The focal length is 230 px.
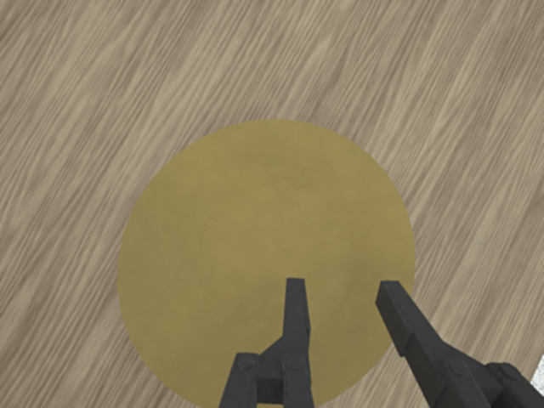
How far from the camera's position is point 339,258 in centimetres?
14.1

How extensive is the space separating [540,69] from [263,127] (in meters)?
0.22

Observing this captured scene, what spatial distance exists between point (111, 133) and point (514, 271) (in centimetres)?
28.6

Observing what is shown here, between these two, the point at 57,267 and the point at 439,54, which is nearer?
the point at 57,267

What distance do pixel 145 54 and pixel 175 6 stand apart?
0.03m

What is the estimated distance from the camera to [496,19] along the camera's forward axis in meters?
0.16

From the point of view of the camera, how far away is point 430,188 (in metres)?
0.15

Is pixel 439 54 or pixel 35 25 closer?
pixel 35 25

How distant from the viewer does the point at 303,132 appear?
123 mm

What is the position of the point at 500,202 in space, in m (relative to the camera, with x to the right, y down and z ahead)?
(0.167, -0.001, 0.166)

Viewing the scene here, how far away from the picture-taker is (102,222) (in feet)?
0.40

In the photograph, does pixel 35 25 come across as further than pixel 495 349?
No

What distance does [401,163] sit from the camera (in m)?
0.15

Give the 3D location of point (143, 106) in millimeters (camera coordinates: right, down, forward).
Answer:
(-70, -53, 122)

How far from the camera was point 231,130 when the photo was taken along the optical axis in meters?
0.12

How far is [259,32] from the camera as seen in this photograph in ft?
0.43

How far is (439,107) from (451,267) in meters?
0.11
